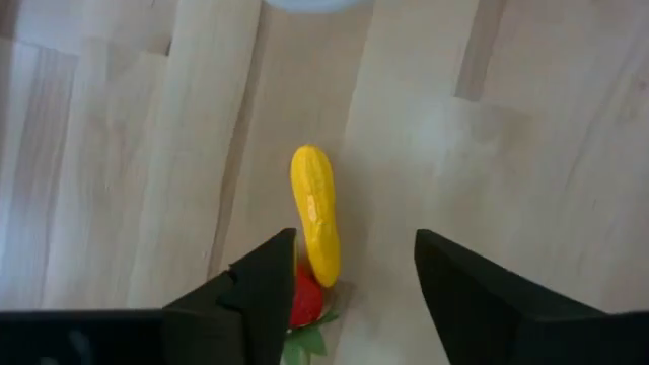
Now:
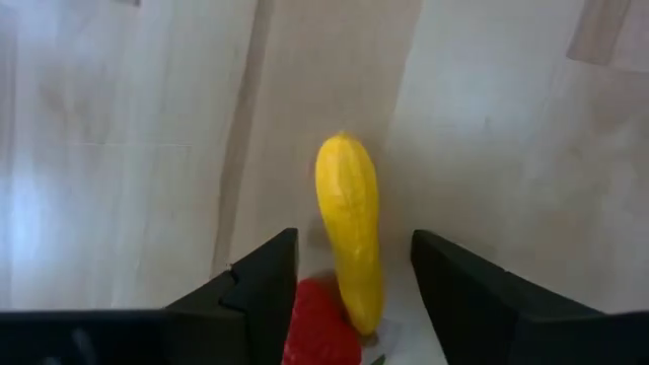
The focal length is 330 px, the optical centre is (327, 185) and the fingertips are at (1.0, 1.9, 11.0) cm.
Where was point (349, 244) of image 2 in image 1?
[314, 218]
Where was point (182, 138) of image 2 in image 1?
[194, 147]
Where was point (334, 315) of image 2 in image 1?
[304, 275]
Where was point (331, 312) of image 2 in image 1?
[302, 273]
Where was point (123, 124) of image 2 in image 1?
[151, 139]
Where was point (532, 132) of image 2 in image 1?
[437, 144]
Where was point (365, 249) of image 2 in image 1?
[325, 223]
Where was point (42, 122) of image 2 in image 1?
[88, 139]
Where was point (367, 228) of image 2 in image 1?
[327, 208]
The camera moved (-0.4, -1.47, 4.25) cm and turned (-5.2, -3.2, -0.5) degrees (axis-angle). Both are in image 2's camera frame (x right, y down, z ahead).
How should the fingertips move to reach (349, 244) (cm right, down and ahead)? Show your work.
Same point in image 1: (314, 218)
Lens distortion: small
Without the rotation = (314, 218) rotated by (5.2, 3.2, 0.5) degrees = (332, 188)
Disparity in y = 188 − 244 = -56 px
Pixels from centre = 188 − 185 = 3 px
Depth = (focal length × move down − pixels from centre × move ahead) / disparity = (330 × (-1.47) − 3 × 4.25) / (-56) = (-485.1 − 12.75) / (-56) = -497.85 / (-56) = 8.9 cm
Right of the camera = (x − centre x) × depth / focal length = (349 − 327) × 8.9 / 330 = 0.6 cm
Down from the camera = (y − centre y) × depth / focal length = (244 − 185) × 8.9 / 330 = 1.6 cm
From the fingertips = (right, down, depth) − fingertips = (0.6, 1.6, 8.9) − (1.0, 1.9, 11.0) = (-0.4, -0.3, -2.1) cm
Between the fingers? yes
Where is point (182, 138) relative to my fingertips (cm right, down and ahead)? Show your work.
Same point in image 1: (194, 147)
Lens distortion: small
Without the rotation = (194, 147) rotated by (5.2, 3.2, 0.5) degrees = (214, 116)
Disparity in x = 214 − 182 = 32 px
Pixels from centre = 214 − 327 = -113 px
Depth = (focal length × move right − pixels from centre × move ahead) / disparity = (330 × (-0.4) − (-113) × 4.25) / 32 = (-132 − (-480.25)) / 32 = 348.25 / 32 = 10.9 cm
Right of the camera = (x − centre x) × depth / focal length = (182 − 327) × 10.9 / 330 = -4.8 cm
Down from the camera = (y − centre y) × depth / focal length = (138 − 185) × 10.9 / 330 = -1.6 cm
From the fingertips = (right, down, depth) − fingertips = (-4.8, -1.6, 10.9) − (1.0, 1.9, 11.0) = (-5.8, -3.5, -0.1) cm
Between the fingers? no
